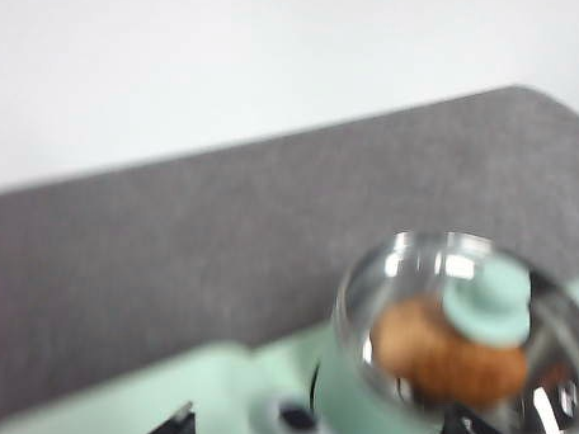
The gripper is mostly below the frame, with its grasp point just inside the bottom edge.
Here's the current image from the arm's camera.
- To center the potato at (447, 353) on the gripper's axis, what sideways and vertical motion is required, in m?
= 0.071 right, then 0.080 down
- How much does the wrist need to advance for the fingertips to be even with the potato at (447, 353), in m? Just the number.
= 0.191
